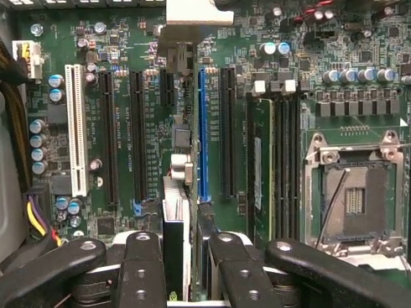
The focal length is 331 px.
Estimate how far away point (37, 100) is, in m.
0.221
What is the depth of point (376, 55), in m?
0.235
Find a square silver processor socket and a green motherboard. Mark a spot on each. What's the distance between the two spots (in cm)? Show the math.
Square silver processor socket: pixel (353, 195), depth ≈ 24.0 cm
Green motherboard: pixel (134, 38), depth ≈ 22.3 cm
Difference across the image ≈ 19.4 cm
Depth difference = 24.0 − 22.3 = 1.7 cm
Straight-line distance = √(difference across the image² + depth difference²) = √(19.4² + 1.7²) = 19.5 cm
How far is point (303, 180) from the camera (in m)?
0.237
